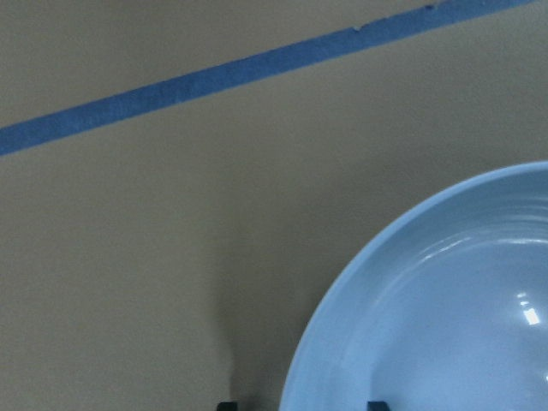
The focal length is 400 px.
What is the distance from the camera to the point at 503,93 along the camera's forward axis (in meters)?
0.16

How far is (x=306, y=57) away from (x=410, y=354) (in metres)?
0.12

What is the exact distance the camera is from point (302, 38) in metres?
0.15

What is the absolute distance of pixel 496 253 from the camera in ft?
0.51

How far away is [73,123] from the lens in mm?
147

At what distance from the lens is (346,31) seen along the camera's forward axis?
0.510 feet

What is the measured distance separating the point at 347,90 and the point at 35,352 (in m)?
0.15

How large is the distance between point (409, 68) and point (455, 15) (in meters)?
0.03

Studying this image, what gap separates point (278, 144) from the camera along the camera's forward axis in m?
0.15

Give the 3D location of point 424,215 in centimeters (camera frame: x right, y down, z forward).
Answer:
(5.6, 0.3, 14.9)

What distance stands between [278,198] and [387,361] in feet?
0.25

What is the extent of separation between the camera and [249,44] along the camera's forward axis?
5.99 inches

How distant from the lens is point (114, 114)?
0.15m

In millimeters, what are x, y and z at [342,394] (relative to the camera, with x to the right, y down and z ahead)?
(26, 72, 153)

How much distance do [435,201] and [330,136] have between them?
4.6 centimetres

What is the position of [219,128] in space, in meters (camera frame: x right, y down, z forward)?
(-0.021, -0.030, 0.152)

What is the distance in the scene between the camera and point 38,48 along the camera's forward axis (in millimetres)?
145

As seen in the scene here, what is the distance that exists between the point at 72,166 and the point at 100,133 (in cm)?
1.6
